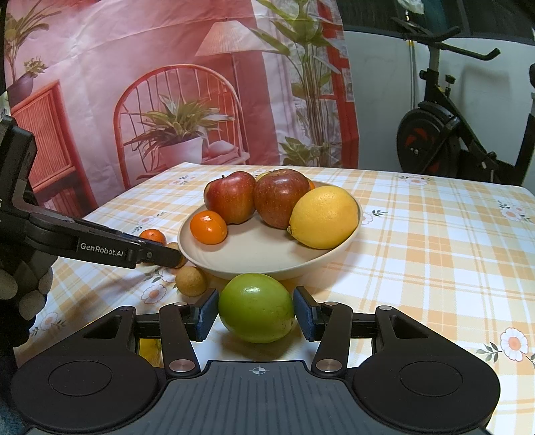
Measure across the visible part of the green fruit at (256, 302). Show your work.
Actual size ≈ 3.9 cm
Edge pixels: (256, 273), (256, 343)
Size in the image = 343 − 273 = 70 px
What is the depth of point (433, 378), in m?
0.042
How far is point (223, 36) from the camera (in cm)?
60.4
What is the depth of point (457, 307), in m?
0.137
